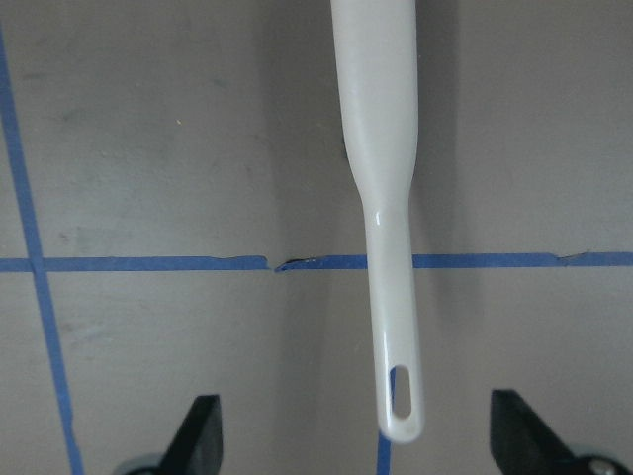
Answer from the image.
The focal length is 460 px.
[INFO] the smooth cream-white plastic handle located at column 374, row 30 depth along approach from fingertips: 77 mm
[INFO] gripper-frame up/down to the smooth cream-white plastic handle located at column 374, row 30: up 151 mm
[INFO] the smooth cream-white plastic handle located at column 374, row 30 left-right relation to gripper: right
